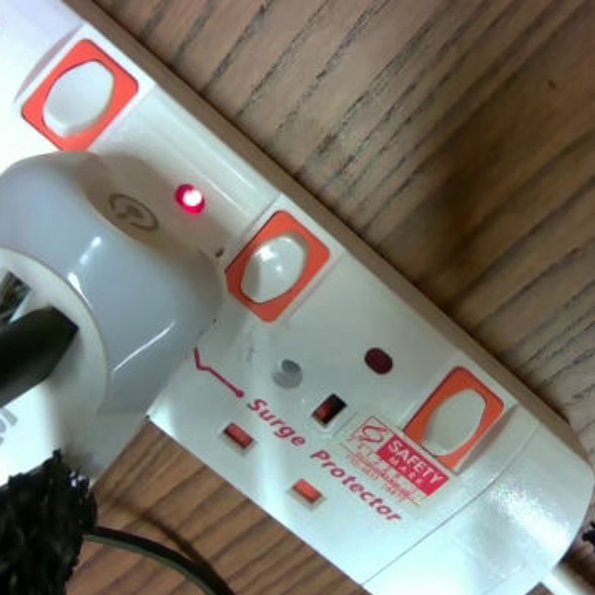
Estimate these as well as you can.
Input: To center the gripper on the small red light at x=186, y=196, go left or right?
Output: left
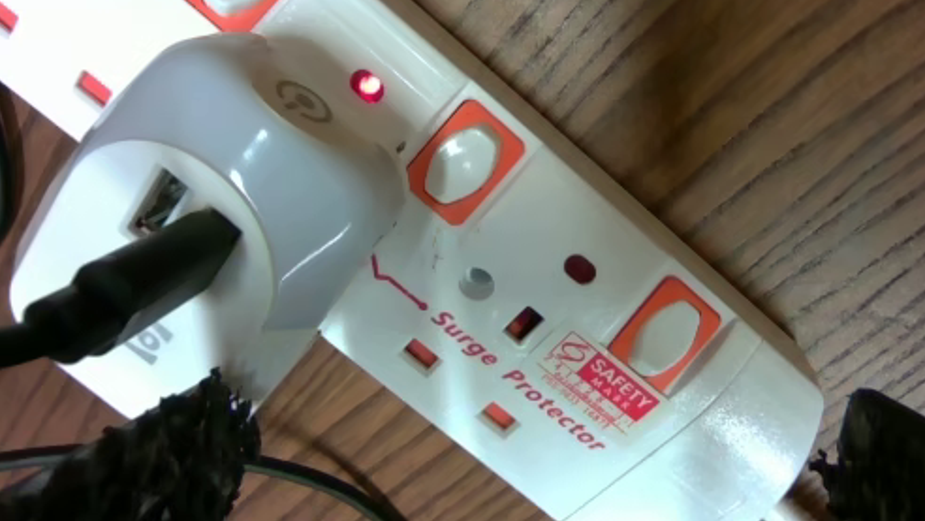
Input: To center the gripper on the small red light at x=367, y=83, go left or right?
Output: left
